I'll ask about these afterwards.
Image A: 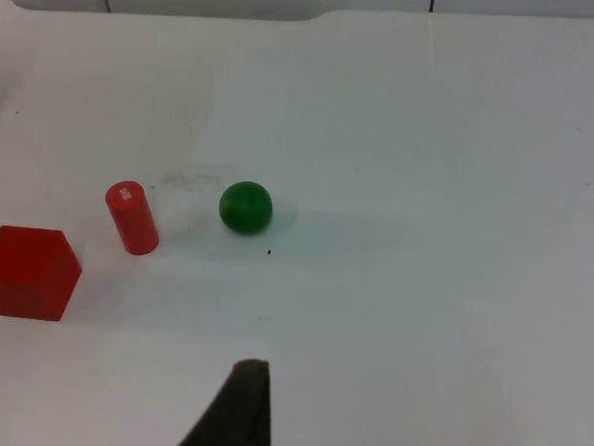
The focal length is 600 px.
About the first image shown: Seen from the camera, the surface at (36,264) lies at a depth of 42.8 cm.
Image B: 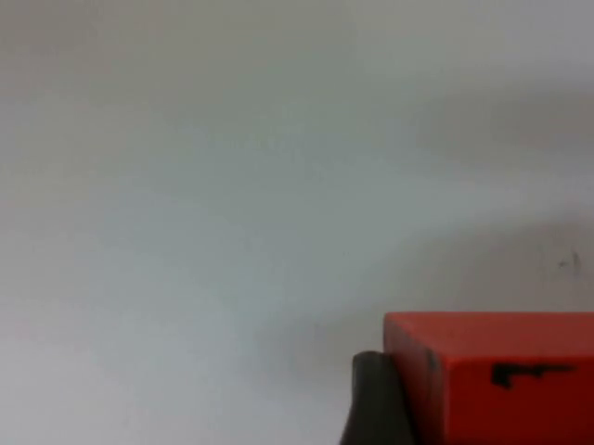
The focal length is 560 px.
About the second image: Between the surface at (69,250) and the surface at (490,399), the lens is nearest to the surface at (490,399).
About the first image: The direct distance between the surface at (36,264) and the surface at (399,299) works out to 26.9 cm.
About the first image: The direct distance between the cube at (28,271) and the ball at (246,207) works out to 16.7 cm.
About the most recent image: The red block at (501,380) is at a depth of 7.6 cm.
